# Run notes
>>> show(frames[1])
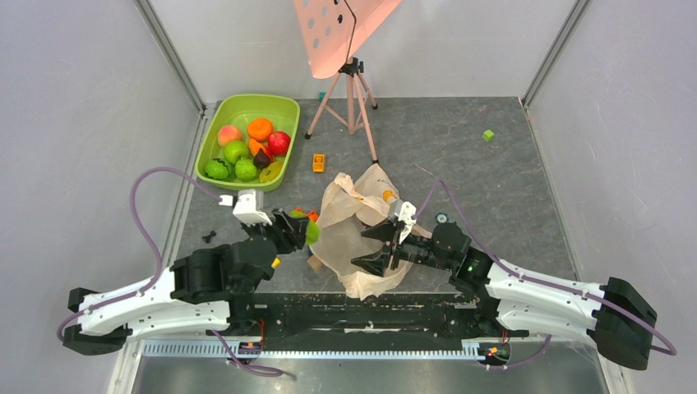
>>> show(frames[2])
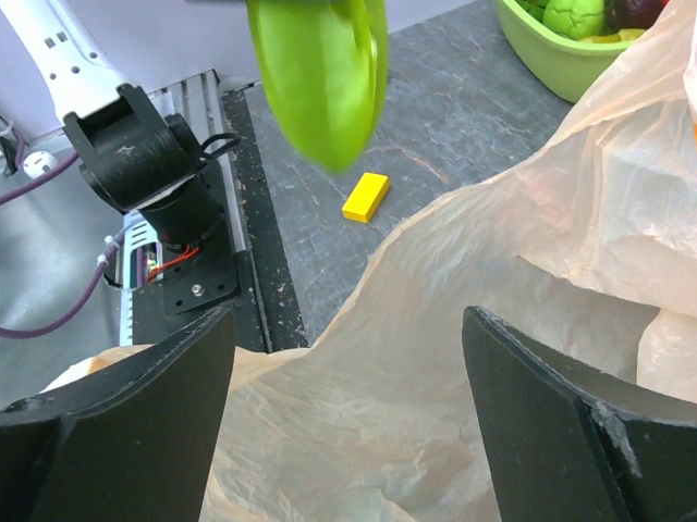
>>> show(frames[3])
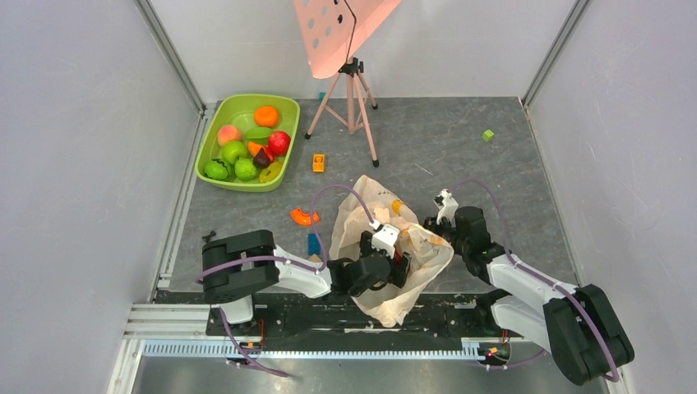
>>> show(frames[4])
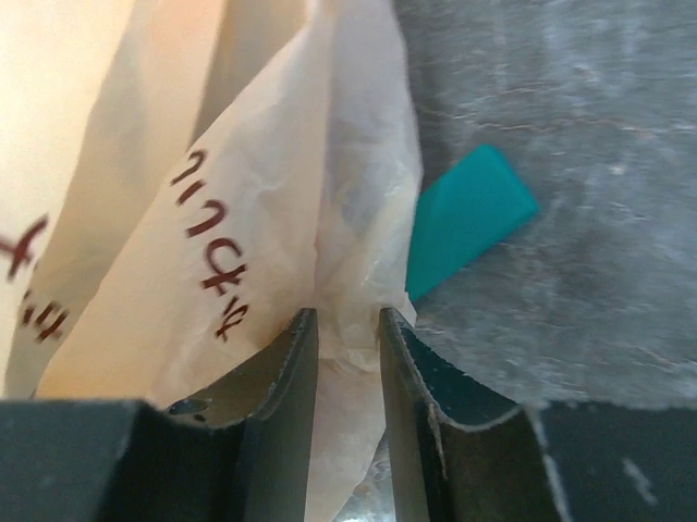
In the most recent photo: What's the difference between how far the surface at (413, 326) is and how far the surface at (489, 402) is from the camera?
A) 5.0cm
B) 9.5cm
B)
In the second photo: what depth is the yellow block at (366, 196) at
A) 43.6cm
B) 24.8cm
A)
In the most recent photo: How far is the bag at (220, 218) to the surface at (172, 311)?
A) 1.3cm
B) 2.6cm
B)
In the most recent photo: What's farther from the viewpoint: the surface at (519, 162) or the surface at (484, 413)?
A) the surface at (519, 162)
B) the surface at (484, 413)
A)
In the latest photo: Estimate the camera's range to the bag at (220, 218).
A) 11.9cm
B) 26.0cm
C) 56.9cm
A)
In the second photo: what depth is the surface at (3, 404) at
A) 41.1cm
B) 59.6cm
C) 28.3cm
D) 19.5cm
A)
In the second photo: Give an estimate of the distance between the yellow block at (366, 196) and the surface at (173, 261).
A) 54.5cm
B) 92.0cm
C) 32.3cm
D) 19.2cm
D)
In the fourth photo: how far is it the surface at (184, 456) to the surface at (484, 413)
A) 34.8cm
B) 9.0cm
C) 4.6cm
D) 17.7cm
C)
